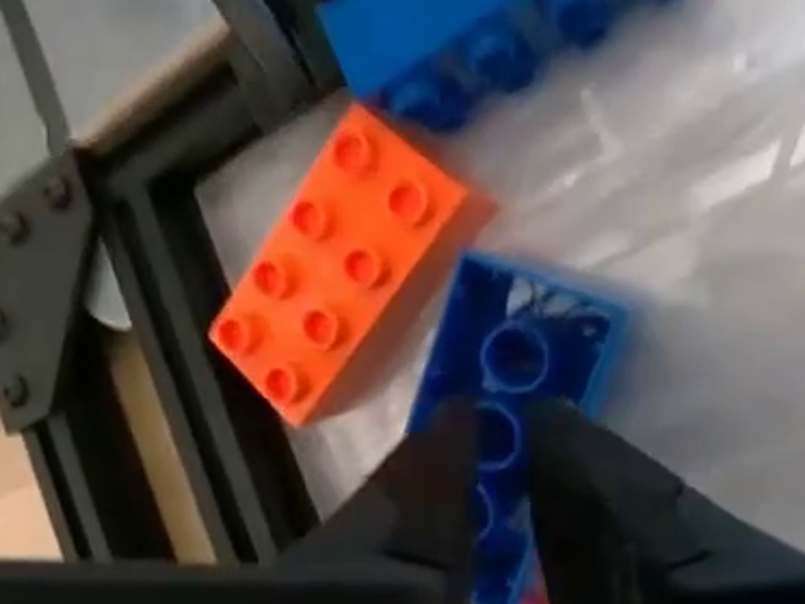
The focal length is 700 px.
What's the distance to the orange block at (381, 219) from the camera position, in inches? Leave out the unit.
6
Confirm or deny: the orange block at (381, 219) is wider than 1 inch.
yep
